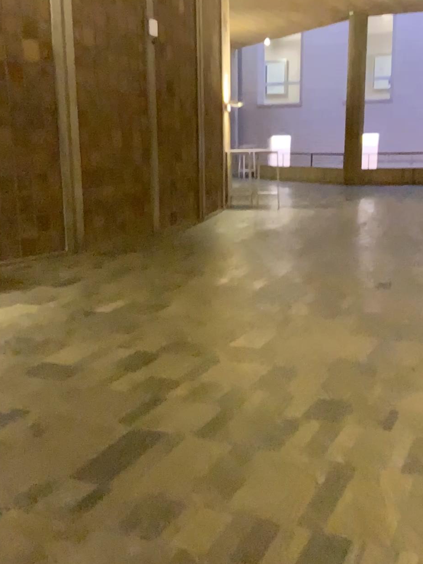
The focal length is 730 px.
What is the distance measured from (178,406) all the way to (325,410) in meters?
0.80

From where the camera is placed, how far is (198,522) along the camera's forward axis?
2.77 m

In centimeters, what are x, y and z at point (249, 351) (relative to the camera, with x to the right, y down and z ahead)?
(26, 48, 491)

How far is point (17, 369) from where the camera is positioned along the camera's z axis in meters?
4.62

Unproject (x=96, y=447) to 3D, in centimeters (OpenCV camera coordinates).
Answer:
(-55, 79, 345)

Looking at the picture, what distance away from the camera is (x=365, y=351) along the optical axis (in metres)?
4.87

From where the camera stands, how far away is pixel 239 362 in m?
4.70

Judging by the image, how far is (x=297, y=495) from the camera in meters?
2.96

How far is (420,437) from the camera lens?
11.5 ft

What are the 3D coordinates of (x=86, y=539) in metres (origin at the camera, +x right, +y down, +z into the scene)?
(-0.46, 0.95, 2.66)

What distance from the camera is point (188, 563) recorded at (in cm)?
250

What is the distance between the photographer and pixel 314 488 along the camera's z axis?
302 centimetres

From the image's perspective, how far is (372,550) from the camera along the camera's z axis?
8.41 ft
